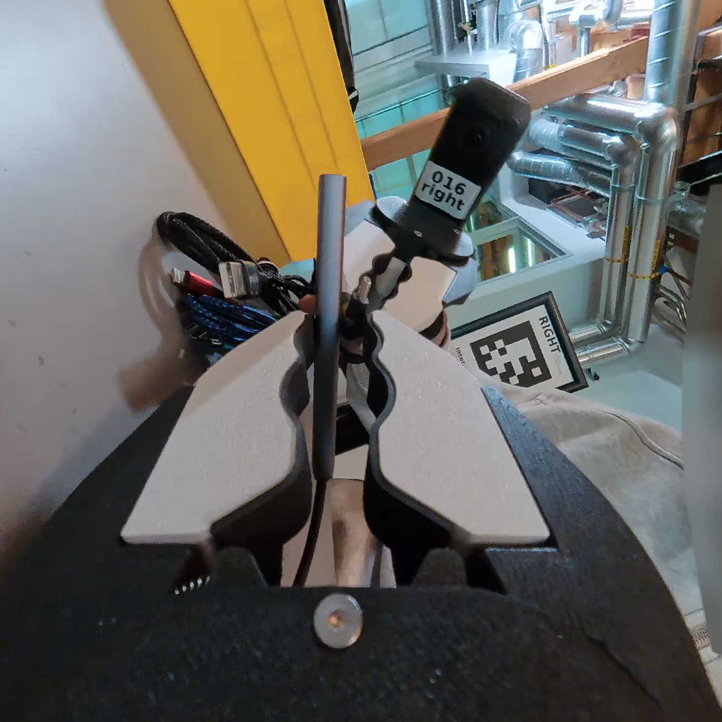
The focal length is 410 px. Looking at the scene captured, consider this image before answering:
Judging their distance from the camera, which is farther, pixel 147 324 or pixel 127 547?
pixel 147 324

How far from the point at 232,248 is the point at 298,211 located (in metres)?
0.226

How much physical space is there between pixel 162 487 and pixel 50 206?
0.087 m

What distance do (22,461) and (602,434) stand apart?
457 mm

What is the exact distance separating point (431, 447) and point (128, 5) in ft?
0.877

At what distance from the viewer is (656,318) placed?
341.7cm

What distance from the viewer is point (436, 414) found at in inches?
3.42

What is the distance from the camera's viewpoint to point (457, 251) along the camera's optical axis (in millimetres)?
257

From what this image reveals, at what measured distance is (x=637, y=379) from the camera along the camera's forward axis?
3096 millimetres

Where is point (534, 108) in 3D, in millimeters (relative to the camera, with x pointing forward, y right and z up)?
(2637, 1124, 1657)

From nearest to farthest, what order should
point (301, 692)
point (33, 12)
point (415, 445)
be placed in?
1. point (301, 692)
2. point (415, 445)
3. point (33, 12)

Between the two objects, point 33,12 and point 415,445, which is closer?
point 415,445

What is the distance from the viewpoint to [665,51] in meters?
2.175

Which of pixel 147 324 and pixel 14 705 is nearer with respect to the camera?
pixel 14 705

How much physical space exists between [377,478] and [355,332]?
8.6 centimetres

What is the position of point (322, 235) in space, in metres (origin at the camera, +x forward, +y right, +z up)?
(0.124, -0.012, 0.039)

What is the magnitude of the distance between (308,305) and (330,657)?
15.1 centimetres

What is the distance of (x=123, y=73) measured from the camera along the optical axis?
16.9cm

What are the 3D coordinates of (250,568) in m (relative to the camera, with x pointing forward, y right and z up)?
(0.059, -0.016, -0.030)

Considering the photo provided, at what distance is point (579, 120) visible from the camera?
2.756 m

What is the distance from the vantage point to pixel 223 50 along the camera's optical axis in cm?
28.7

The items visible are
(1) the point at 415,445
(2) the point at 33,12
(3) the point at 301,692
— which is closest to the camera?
(3) the point at 301,692

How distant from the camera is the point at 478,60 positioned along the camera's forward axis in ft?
12.995
